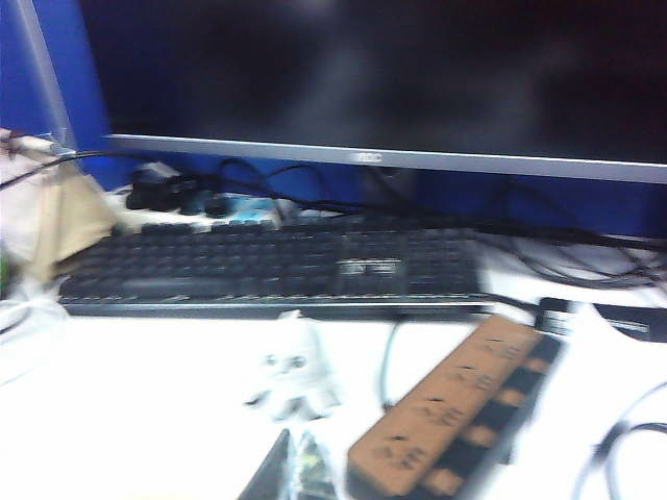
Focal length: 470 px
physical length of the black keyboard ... 41.5 cm
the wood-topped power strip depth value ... 29.1 cm
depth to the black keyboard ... 47.4 cm
